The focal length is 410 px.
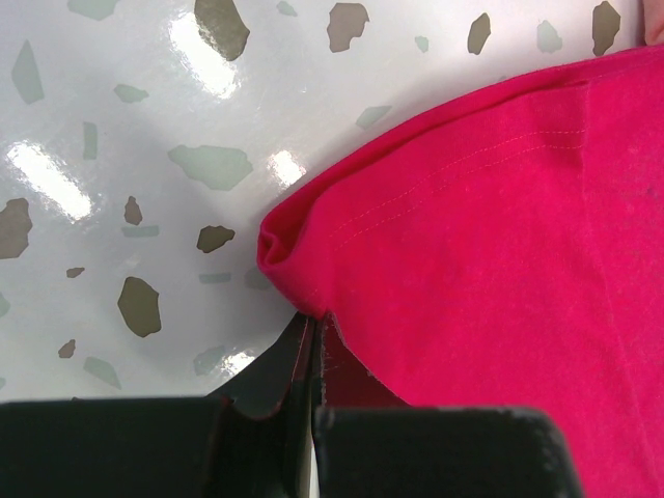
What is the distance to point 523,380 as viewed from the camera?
0.188 meters

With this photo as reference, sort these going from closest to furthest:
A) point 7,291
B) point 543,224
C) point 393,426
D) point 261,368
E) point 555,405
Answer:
point 393,426, point 261,368, point 7,291, point 543,224, point 555,405

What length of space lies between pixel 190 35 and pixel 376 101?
0.061 m

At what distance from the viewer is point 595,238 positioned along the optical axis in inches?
7.14

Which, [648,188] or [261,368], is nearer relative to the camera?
[261,368]

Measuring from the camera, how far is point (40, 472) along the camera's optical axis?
0.098 ft

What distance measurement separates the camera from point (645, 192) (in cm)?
18.5

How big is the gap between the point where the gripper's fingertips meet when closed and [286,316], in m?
0.011

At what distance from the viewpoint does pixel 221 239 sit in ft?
0.442

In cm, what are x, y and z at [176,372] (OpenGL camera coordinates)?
(-5.7, -4.2, -14.2)

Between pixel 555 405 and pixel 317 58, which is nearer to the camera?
pixel 317 58

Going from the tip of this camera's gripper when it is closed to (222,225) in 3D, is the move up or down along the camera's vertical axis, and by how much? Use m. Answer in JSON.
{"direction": "up", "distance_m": 0.033}

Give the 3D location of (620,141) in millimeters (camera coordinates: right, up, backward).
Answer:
(121, 47, -171)

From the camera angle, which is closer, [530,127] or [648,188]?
[530,127]

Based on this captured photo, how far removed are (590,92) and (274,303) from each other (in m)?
0.146

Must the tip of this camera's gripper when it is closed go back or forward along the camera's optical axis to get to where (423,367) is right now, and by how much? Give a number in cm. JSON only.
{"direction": "forward", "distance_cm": 1.9}

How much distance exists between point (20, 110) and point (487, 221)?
0.157 meters

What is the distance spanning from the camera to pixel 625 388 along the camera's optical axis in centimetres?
21.0

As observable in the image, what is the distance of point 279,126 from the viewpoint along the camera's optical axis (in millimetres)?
131

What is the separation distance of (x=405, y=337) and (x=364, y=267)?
3.6cm

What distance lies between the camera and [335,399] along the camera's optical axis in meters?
0.074

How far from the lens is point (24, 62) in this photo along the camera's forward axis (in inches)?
4.20

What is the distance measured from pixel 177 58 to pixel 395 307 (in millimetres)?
112

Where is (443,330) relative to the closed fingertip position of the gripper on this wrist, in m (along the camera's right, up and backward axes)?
(0.051, -0.008, -0.018)

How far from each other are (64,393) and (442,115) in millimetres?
159

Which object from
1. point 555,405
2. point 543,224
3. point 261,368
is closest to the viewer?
point 261,368

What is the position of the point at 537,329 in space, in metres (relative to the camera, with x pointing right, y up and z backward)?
(0.091, -0.035, -0.183)
